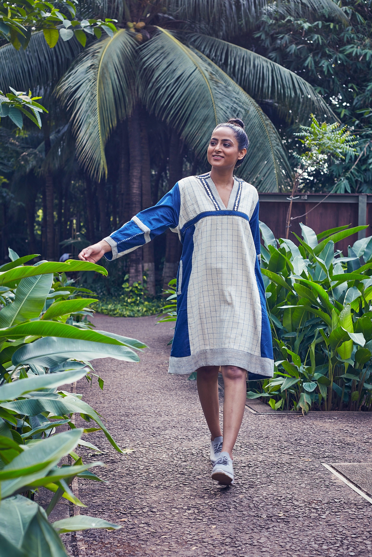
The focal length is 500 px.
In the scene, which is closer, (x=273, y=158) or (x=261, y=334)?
(x=261, y=334)

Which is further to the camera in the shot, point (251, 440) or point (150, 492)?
point (251, 440)

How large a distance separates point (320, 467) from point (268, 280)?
1.97 metres

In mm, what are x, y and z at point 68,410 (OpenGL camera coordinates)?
(-354, -397, -1511)

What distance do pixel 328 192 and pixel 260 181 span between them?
2181mm

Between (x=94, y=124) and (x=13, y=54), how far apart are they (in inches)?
118

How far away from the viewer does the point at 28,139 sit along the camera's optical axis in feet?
64.5

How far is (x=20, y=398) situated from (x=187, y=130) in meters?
8.69

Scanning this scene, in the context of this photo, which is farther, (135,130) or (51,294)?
(135,130)

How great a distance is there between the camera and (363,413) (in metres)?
3.35

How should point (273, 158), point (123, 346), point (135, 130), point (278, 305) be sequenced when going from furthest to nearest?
point (135, 130) > point (273, 158) > point (278, 305) > point (123, 346)

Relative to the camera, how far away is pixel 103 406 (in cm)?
362

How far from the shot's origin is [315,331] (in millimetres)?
3500

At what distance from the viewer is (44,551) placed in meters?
0.94

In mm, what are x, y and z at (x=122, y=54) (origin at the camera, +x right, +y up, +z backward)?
(-1256, 4425, -9906)

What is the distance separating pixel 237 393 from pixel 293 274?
1.55 metres

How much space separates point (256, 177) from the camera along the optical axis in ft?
32.1

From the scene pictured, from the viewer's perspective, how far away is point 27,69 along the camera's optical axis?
10.7 meters

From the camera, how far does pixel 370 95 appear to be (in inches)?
452

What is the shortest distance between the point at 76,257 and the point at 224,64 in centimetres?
944

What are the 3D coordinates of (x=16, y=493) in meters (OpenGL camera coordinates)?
(-0.31, -0.40, -0.92)

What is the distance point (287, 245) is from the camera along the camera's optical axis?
4059 millimetres

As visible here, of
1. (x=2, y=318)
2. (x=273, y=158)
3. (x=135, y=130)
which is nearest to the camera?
(x=2, y=318)
